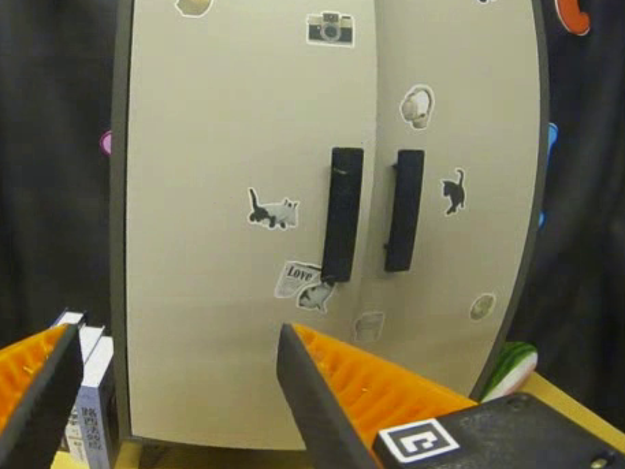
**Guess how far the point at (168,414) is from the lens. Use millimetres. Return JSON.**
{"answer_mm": 482}

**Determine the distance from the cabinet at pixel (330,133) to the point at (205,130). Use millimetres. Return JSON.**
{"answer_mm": 115}

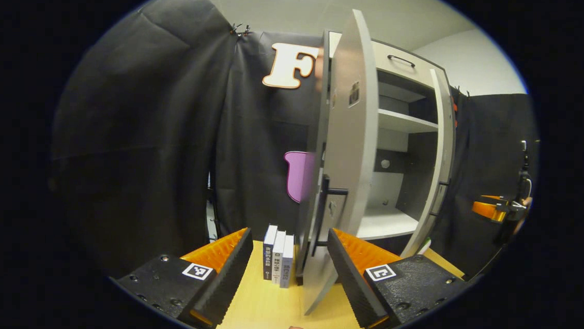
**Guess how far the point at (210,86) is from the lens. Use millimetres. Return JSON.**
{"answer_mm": 515}

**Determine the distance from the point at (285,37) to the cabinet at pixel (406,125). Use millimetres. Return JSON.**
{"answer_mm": 769}

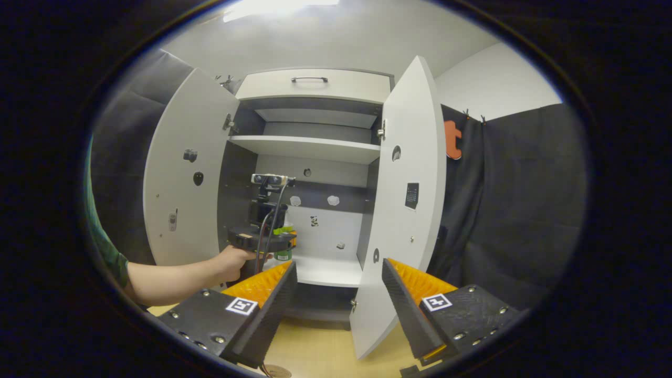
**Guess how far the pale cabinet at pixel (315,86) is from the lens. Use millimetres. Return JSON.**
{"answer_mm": 419}

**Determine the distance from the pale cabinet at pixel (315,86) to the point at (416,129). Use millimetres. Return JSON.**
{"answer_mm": 376}

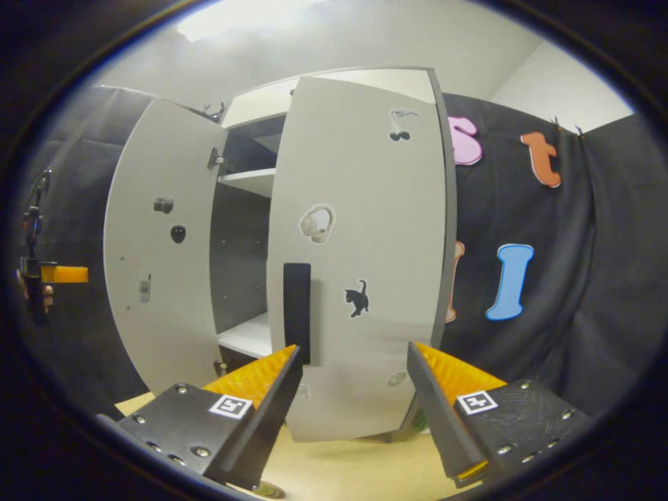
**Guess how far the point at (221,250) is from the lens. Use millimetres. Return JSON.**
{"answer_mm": 503}

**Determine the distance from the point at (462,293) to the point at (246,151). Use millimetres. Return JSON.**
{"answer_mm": 860}

